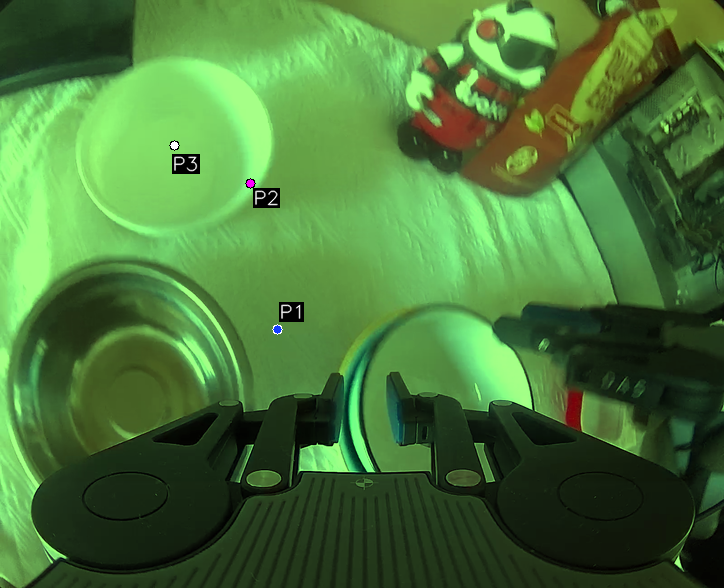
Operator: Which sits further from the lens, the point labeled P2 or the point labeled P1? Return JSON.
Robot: {"estimate": "point labeled P1"}
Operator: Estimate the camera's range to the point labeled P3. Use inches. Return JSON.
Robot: {"estimate_in": 10.0}
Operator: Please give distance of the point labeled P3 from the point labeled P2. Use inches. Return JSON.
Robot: {"estimate_in": 4.6}
